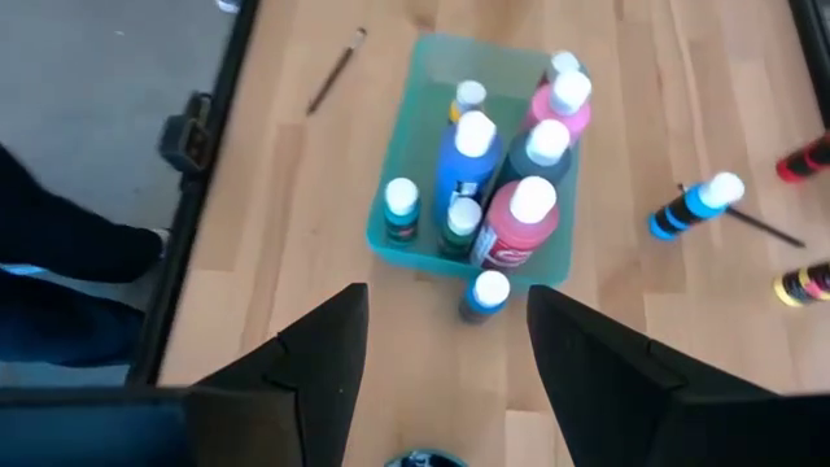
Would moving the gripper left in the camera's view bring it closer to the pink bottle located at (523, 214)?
no
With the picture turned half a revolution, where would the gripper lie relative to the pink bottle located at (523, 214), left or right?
right
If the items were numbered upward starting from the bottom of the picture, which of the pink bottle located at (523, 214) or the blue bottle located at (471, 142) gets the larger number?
the blue bottle
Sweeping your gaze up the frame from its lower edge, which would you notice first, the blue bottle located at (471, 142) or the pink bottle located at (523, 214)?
the pink bottle
